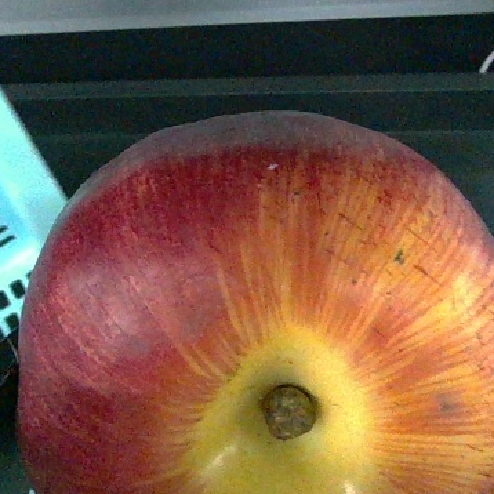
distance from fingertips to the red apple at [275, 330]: 39mm
